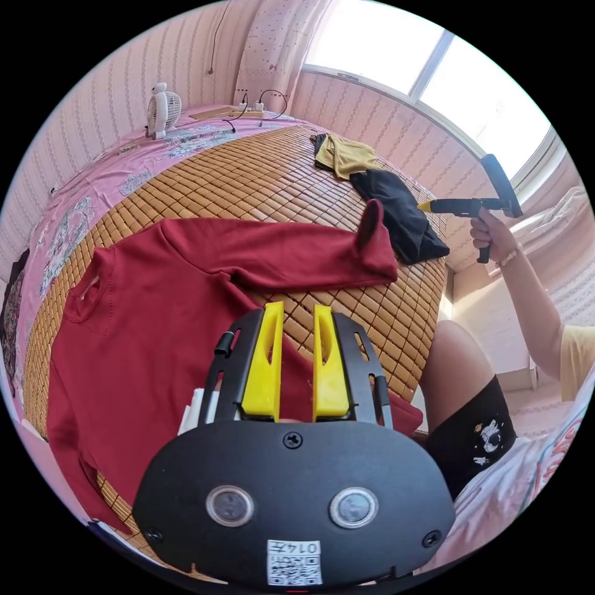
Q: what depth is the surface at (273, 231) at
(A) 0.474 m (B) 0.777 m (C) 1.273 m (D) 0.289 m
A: D
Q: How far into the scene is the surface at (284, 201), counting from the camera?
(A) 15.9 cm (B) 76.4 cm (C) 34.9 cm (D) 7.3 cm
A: C
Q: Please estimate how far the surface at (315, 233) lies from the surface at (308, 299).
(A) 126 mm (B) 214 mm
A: A
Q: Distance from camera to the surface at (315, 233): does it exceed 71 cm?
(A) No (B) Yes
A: A
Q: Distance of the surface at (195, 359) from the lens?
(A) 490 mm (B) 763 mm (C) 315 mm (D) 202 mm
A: D
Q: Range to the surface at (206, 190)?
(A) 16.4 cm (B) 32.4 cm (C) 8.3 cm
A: B
